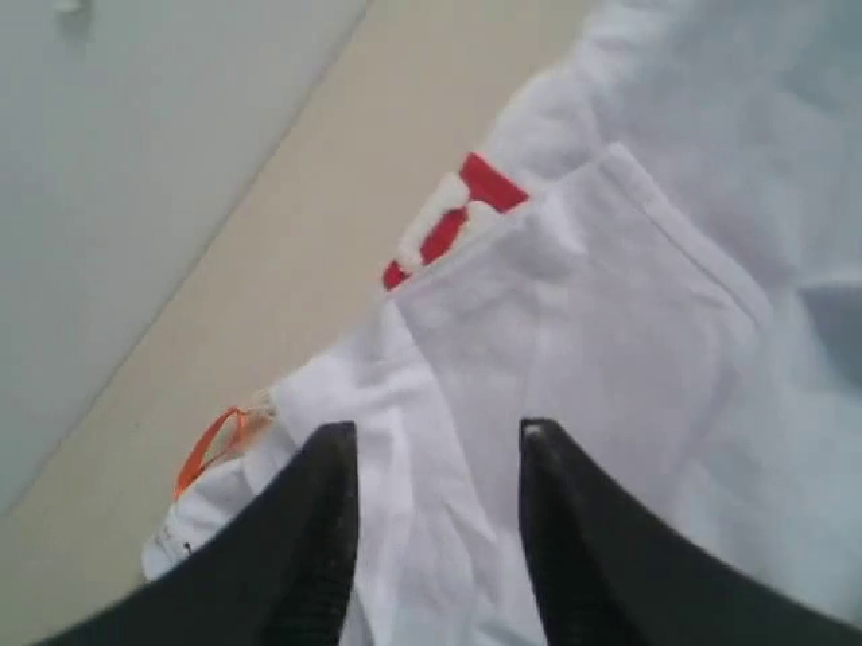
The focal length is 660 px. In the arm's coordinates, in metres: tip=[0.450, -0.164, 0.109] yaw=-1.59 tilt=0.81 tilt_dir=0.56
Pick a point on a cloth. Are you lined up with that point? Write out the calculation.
Cloth: pixel (663, 306)
Going straight down, the gripper lands at: (629, 481)
Error right in the picture: about 0.017 m
Error up in the picture: about 0.062 m
Picture right, in the arm's axes = (cos(yaw), sin(yaw)) = (cos(-1.59), sin(-1.59)) = (-0.019, -1.000)
Picture up, in the arm's axes = (-sin(yaw), cos(yaw)) = (1.000, -0.019)
Move = error right * picture right + error up * picture up = 0.017 * (-0.019, -1.000) + 0.062 * (1.000, -0.019) = (0.062, -0.018) m
New position = tip + move = (0.450, -0.164) + (0.062, -0.018) = (0.512, -0.182) m
Distance to move = sqrt(0.062^2 + (-0.018)^2) = 0.065 m
Lined up (within 0.02 m)? 0.065 >= 0.02, so no
